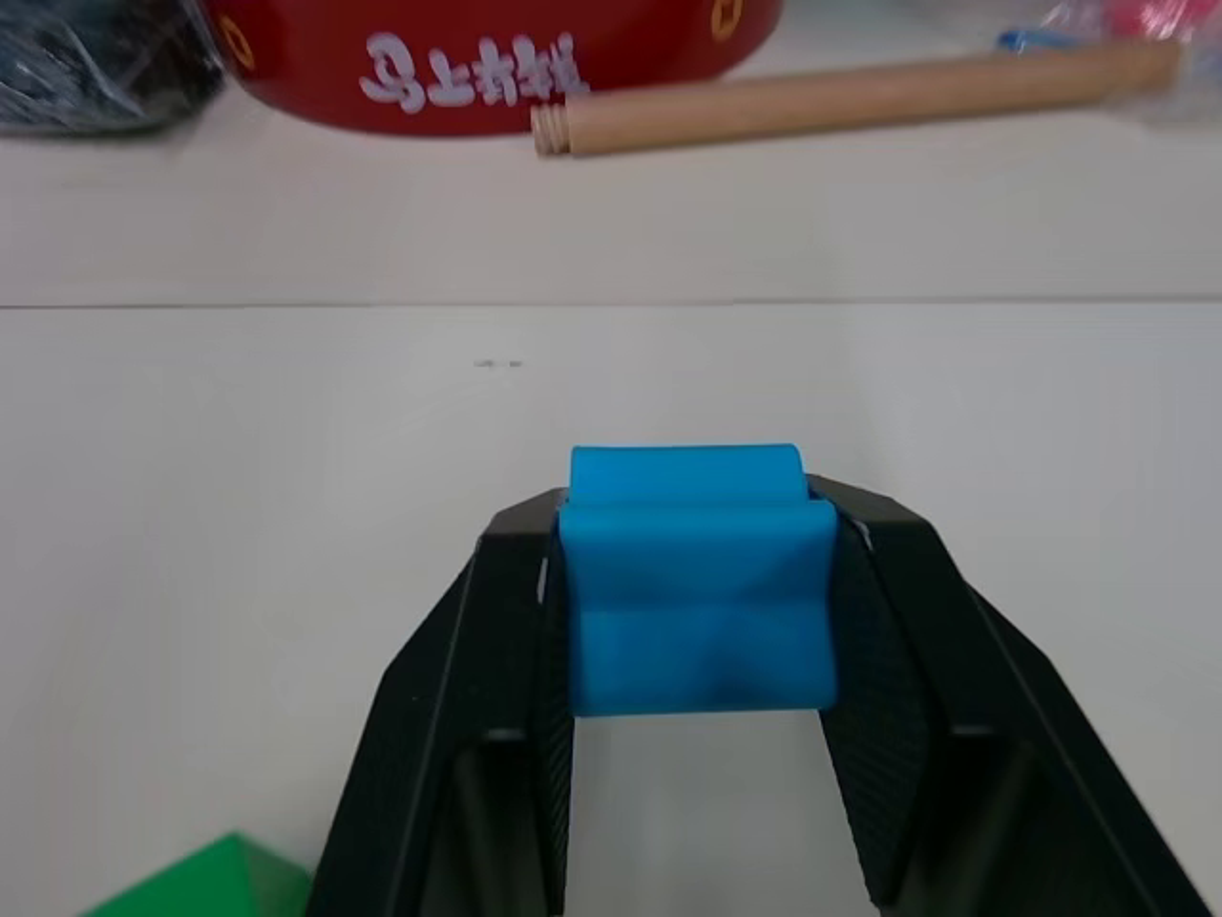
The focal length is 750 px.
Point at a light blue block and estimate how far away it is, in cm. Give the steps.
Position in the image: (701, 602)
Edges: (697, 448), (701, 711)
Apparent size = √((701 - 697)² + (711 - 448)²) = 263 px
Actual size ≈ 3.0 cm
Depth = focal length × actual size / apparent size = 750 × 3.0 / 263 = 8.6 cm
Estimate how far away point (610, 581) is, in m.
0.08
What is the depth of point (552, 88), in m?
0.23
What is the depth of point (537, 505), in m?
0.08
